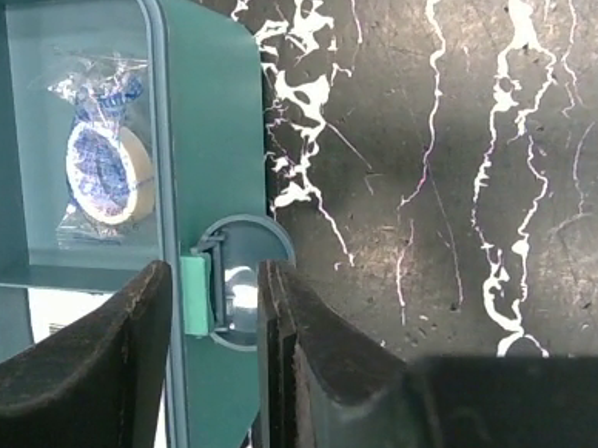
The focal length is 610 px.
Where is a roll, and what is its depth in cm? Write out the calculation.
Pixel: (110, 165)
Edge pixels: (110, 127), (110, 225)
Size in the image = 225 - 127 = 98 px
Real size ~ 3.4 cm
Distance = focal length * real size / size in the image = 610 * 3.4 / 98 = 21.2 cm
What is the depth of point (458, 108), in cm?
28.0
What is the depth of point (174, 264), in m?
0.19
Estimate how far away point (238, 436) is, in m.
0.26
